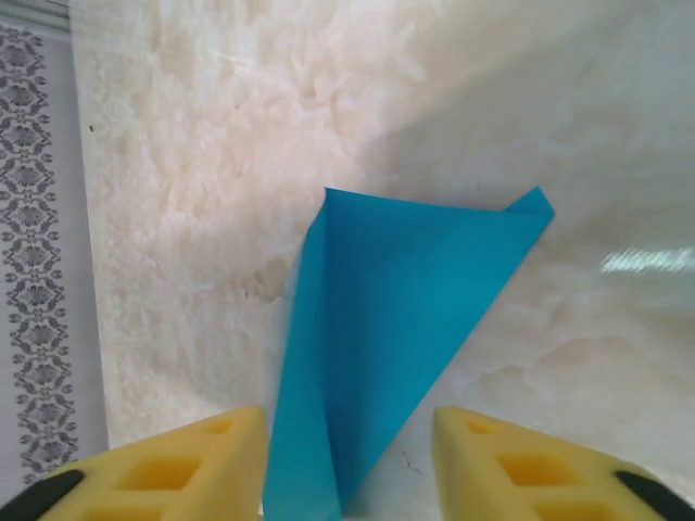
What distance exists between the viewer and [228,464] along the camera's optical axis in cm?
6.6

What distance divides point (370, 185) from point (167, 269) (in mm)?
266

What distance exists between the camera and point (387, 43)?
18.2 centimetres

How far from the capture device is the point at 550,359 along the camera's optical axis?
0.139 m

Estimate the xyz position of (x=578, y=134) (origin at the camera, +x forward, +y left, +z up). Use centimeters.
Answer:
(12.9, -7.0, 4.0)

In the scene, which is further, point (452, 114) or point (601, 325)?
point (452, 114)

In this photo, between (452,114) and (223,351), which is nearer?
(452,114)

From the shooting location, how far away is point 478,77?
15.2 cm

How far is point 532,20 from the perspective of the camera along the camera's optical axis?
5.39 inches

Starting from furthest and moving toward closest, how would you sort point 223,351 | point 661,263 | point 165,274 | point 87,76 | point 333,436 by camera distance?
point 87,76 > point 165,274 > point 223,351 > point 333,436 > point 661,263

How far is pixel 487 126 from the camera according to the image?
0.495 feet

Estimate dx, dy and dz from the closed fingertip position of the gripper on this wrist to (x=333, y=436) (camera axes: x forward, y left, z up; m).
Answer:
(0.131, 0.008, -0.055)

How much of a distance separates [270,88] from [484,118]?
0.465ft

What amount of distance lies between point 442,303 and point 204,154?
0.746 feet

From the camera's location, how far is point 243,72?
0.875 ft

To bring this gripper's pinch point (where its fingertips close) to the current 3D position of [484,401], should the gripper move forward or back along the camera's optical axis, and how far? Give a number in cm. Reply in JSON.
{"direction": "forward", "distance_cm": 6.5}

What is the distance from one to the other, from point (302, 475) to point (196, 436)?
0.616 ft

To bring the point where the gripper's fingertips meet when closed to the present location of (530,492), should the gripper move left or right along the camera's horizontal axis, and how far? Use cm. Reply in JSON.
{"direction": "right", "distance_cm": 2.5}

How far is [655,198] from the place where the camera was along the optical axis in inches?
4.55

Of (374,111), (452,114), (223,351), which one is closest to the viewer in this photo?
(452,114)

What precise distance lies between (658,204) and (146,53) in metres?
0.430

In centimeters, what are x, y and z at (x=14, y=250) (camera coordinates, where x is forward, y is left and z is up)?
(59.6, 47.1, 2.1)

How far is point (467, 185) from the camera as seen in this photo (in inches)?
6.23

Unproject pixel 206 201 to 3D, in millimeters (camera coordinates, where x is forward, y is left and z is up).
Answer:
(318, 105, 48)

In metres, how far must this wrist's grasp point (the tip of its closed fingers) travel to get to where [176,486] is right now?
0.037

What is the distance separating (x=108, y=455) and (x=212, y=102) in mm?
280

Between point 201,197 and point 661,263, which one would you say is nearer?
point 661,263
